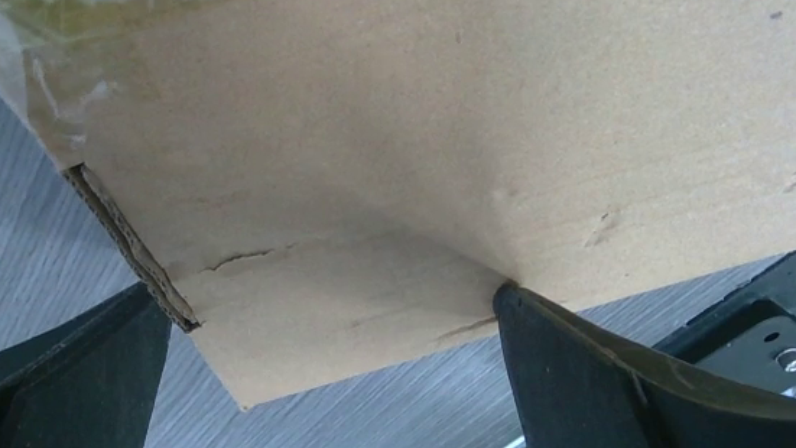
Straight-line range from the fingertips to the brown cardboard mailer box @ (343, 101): 6.3 cm.
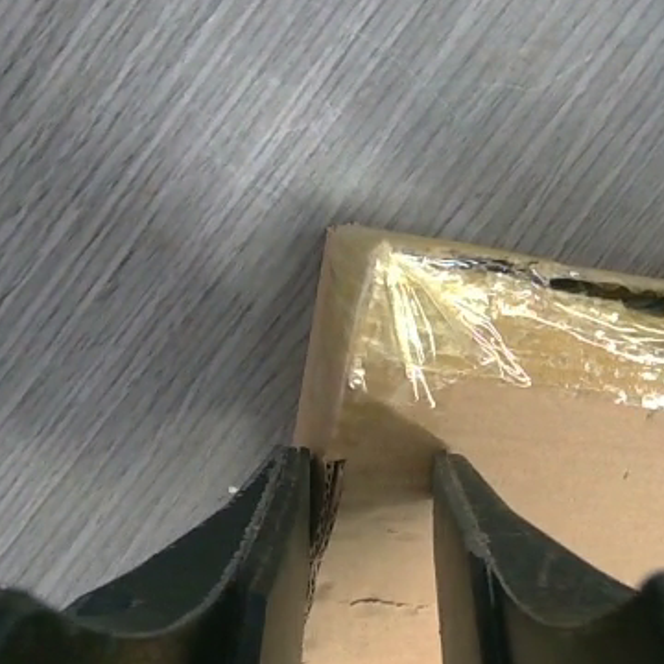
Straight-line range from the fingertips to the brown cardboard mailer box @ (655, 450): 6.6 cm.
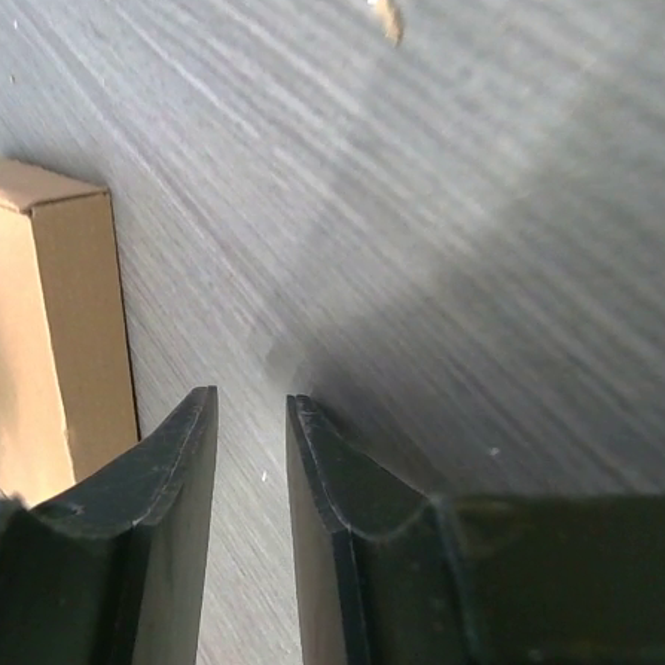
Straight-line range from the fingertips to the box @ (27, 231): 10.3 cm.
